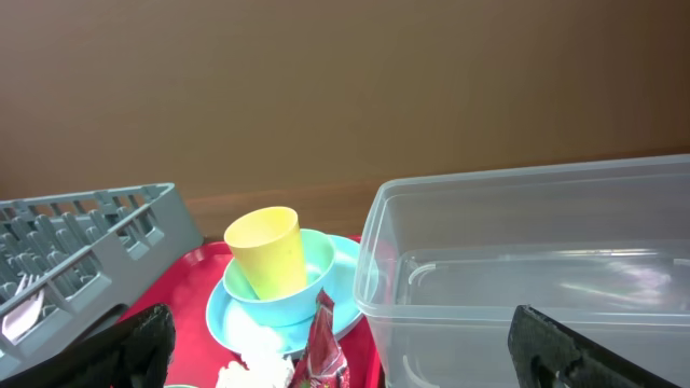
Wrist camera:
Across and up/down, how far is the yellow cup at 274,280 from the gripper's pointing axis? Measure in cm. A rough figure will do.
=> Left by 7cm and down by 15cm
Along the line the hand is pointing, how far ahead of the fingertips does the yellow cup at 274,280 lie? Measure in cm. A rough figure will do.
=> 20cm
